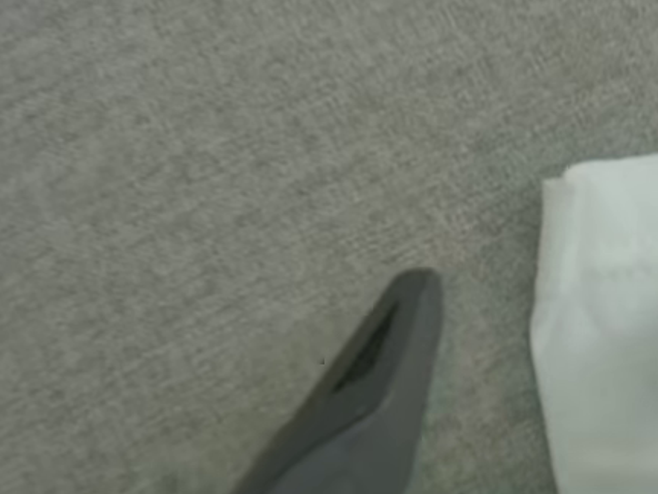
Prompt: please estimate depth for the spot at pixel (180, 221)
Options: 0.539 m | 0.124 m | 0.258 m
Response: 0.124 m

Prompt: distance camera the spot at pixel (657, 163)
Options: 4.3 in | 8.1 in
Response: 4.3 in

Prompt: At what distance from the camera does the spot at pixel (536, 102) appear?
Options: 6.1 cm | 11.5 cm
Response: 11.5 cm

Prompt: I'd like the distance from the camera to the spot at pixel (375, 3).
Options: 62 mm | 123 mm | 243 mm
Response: 123 mm

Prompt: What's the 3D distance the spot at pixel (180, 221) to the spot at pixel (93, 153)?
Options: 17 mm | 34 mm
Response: 17 mm

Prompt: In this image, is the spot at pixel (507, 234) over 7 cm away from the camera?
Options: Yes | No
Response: Yes

